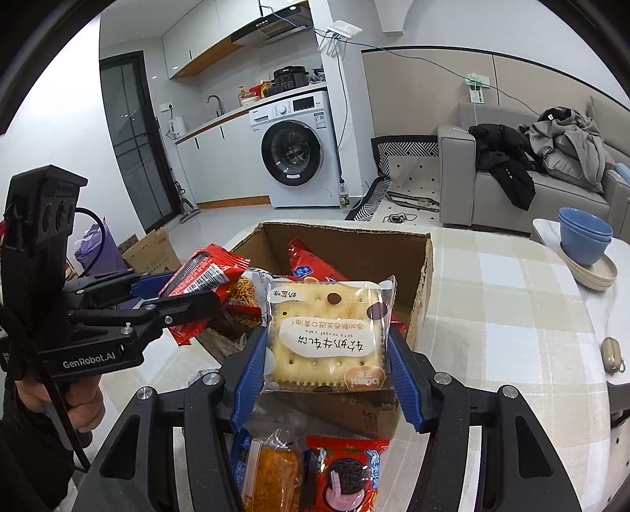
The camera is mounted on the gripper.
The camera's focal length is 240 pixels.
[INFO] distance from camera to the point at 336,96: 135 centimetres
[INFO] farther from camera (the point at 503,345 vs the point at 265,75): the point at 265,75
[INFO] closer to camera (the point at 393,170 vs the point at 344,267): the point at 344,267
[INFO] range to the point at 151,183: 203 centimetres
